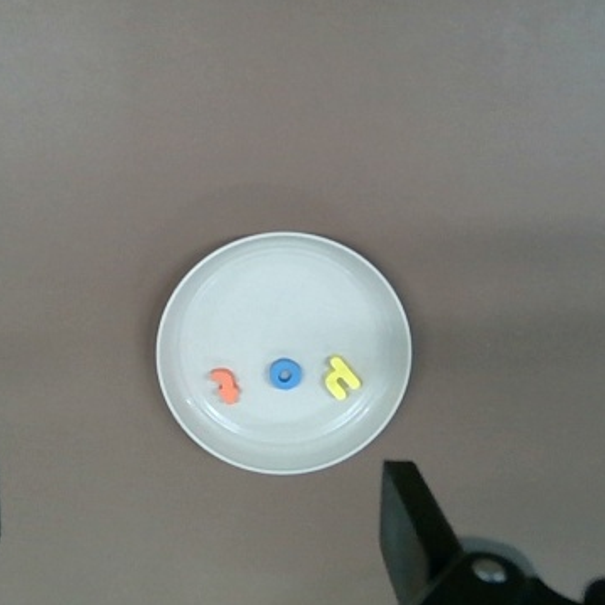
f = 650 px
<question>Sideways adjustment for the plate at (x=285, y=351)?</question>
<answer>The sideways correction needed to align the end effector with the plate at (x=285, y=351) is 0.052m right.</answer>
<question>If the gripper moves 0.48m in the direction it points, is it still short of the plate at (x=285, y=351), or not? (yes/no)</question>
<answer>no</answer>
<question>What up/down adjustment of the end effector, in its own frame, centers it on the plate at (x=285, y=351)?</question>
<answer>In the gripper's frame, the vertical correction needed to align with the plate at (x=285, y=351) is 0.074m down.</answer>
